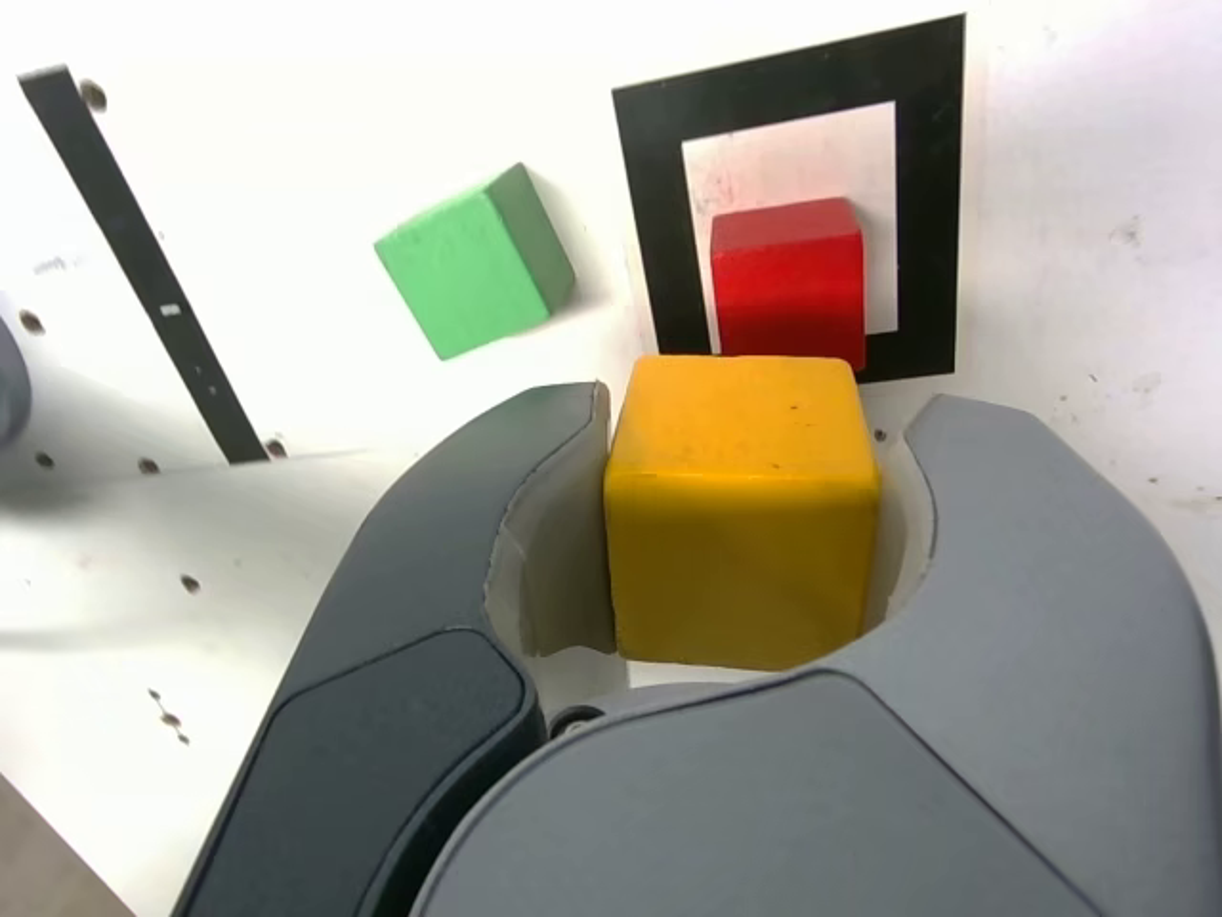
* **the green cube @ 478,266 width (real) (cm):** 5.2
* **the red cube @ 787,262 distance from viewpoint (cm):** 19.9
